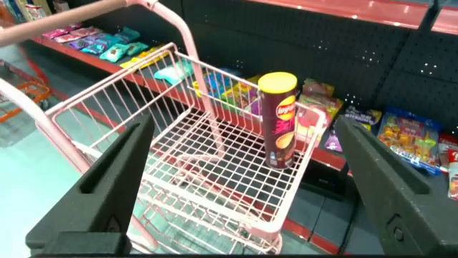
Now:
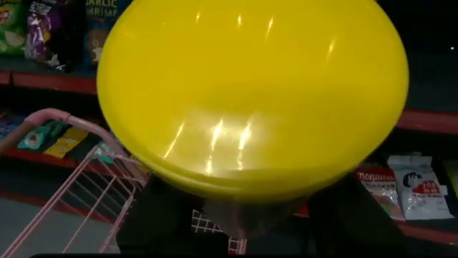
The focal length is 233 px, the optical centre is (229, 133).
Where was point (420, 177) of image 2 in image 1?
out of view
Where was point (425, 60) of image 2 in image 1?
out of view
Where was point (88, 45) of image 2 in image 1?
out of view
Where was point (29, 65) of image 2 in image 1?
out of view
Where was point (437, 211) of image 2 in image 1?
out of view
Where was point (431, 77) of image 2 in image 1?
out of view
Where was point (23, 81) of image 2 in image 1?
out of view
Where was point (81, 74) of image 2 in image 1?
out of view
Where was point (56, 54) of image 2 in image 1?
out of view
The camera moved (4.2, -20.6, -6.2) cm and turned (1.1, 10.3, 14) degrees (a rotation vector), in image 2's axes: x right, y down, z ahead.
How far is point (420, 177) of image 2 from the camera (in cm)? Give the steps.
In image 1: out of view, so can't triangulate
Depth ≈ 78.2 cm
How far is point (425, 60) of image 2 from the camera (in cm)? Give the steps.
In image 1: out of view, so can't triangulate
Depth ≈ 63.4 cm
